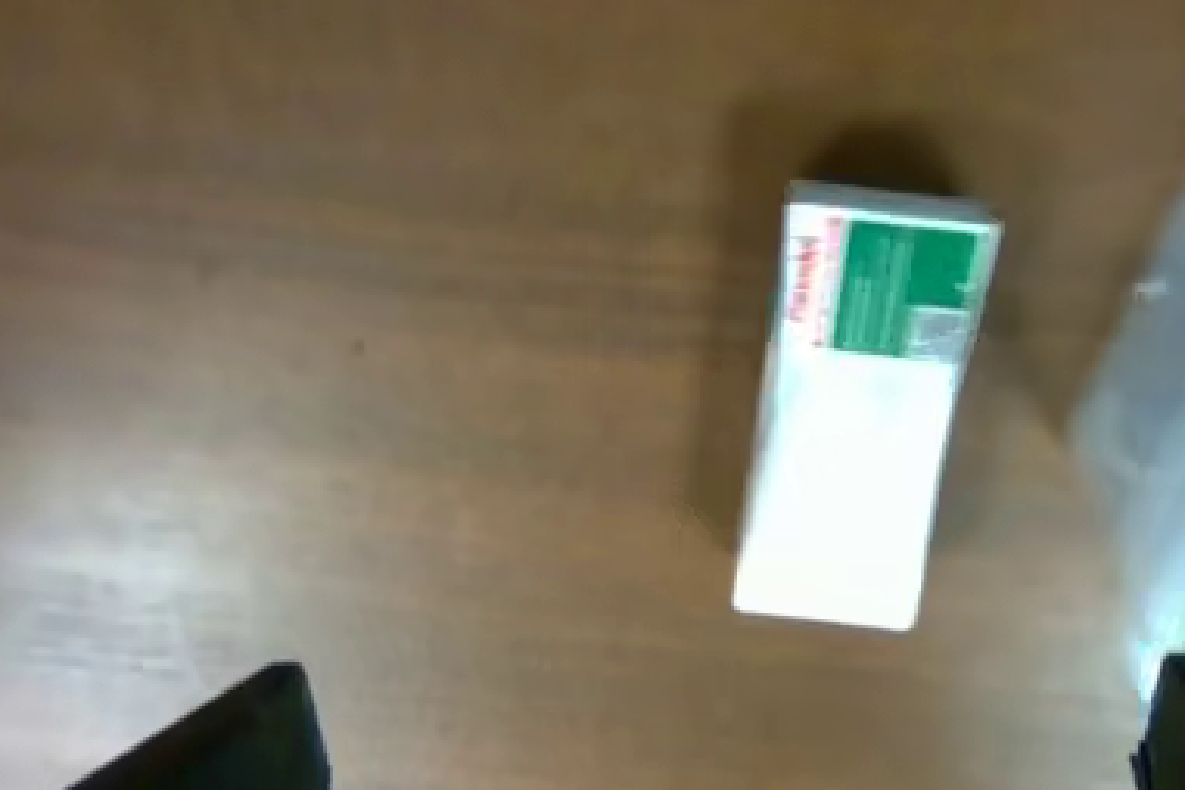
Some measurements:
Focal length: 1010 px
(1) How much is the width of the green-and-white cardboard box near [887, 256] in inches?
Solution: 1.9 inches
(2) Checking: how far is the green-and-white cardboard box near [887, 256] from my camera right now in inches?
Solution: 9.5 inches
